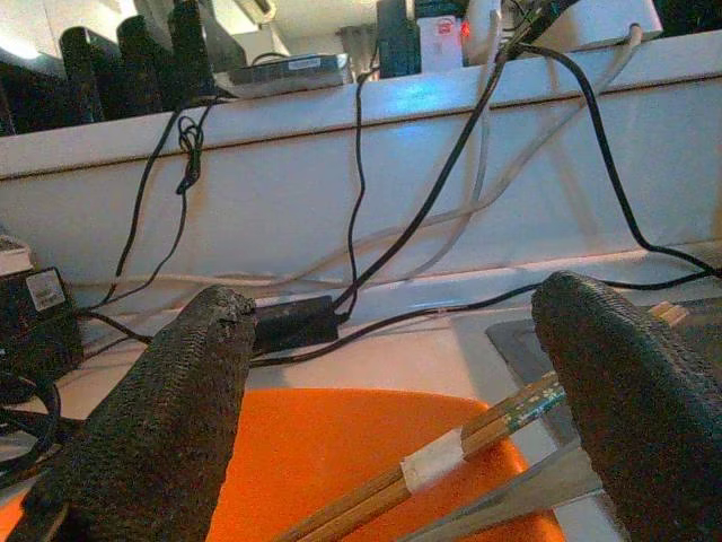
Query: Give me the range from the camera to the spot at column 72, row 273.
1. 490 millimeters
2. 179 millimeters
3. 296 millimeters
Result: 1.
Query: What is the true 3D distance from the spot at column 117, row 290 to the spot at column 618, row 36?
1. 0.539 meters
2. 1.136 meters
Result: 1.
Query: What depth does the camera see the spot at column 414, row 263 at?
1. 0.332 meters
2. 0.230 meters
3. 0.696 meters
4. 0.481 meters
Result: 4.
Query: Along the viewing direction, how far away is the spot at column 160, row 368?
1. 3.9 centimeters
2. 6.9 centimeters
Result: 2.
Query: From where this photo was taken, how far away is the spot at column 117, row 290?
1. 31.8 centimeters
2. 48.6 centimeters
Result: 2.
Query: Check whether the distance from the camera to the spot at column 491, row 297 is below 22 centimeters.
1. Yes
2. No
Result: 2.
